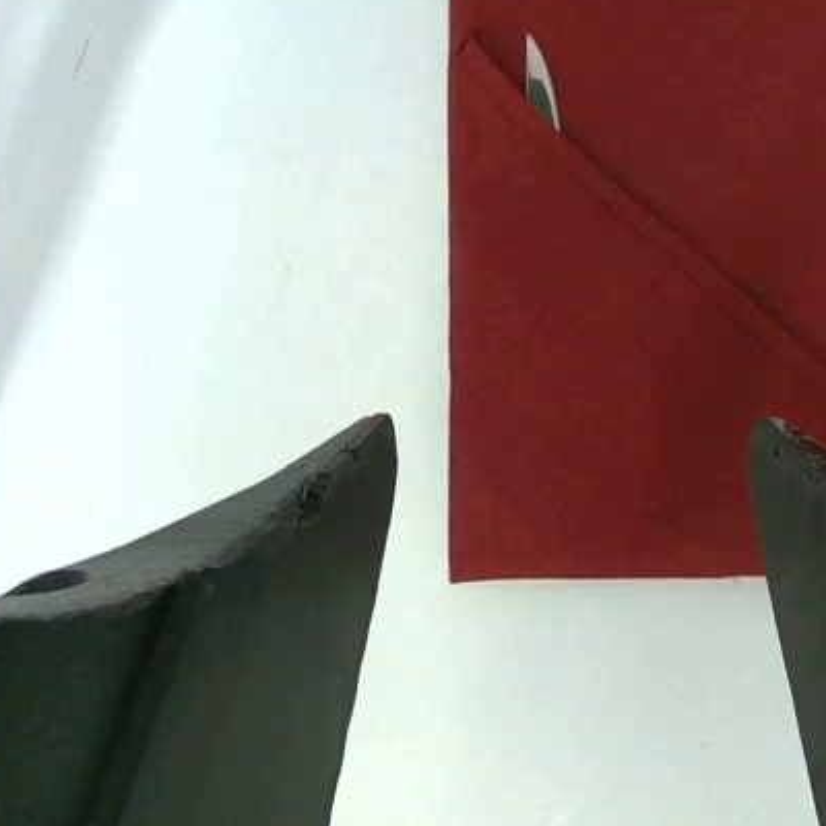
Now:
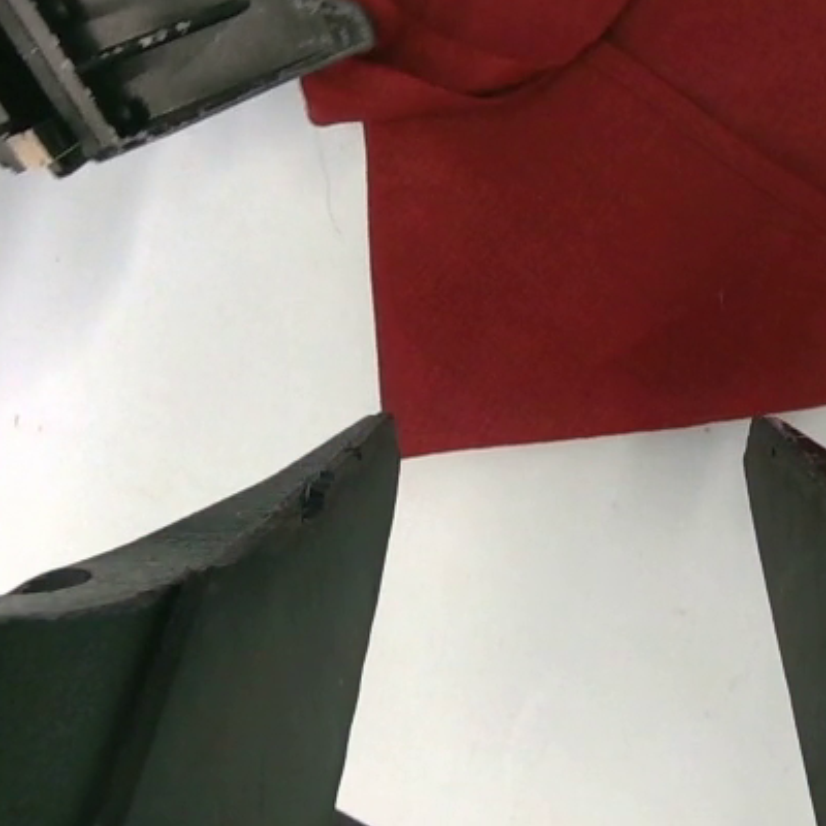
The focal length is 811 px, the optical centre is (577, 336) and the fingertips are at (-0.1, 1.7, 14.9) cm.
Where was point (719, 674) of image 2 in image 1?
[736, 804]
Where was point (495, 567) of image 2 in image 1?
[538, 690]
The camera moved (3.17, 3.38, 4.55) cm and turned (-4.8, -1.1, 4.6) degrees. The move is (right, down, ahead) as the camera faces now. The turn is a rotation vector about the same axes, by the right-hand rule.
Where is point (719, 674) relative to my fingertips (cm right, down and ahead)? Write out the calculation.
In image 1: (736, 804)
Lens distortion: small
Corrected for the turn = (736, 804) rotated by (4.8, 1.1, -4.6) degrees = (778, 705)
Disparity in x = 778 - 719 = 59 px
Pixels from centre = 778 - 577 = 201 px
Depth = (focal length · move right - pixels from centre · move ahead) / disparity = (811 · 3.17 - 201 · 4.55) / 59 = (2570.87 - 914.55) / 59 = 1656.32 / 59 = 28.1 cm
Right of the camera ≈ 5.0 cm
Down from the camera ≈ 11.9 cm
Offset = (right, down, depth) - fingertips = (5.0, 11.9, 28.1) - (-0.1, 1.7, 14.9) = (5.1, 10.2, 13.2) cm
Between the fingers? no
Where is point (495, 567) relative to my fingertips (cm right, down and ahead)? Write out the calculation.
In image 1: (538, 690)
Lens distortion: small
Corrected for the turn = (538, 690) rotated by (4.8, 1.1, -4.6) degrees = (579, 613)
Disparity in x = 579 - 495 = 84 px
Pixels from centre = 579 - 577 = 2 px
Depth = (focal length · move right - pixels from centre · move ahead) / disparity = (811 · 3.17 - 2 · 4.55) / 84 = (2570.87 - 9.1) / 84 = 2561.77 / 84 = 30.5 cm
Right of the camera = (x - centre x) · depth / focal length = (495 - 577) · 30.5 / 811 = -3.1 cm
Down from the camera = (y - centre y) · depth / focal length = (567 - 336) · 30.5 / 811 = 8.7 cm
Offset = (right, down, depth) - fingertips = (-3.1, 8.7, 30.5) - (-0.1, 1.7, 14.9) = (-3.0, 7.0, 15.6) cm
Between the fingers? no
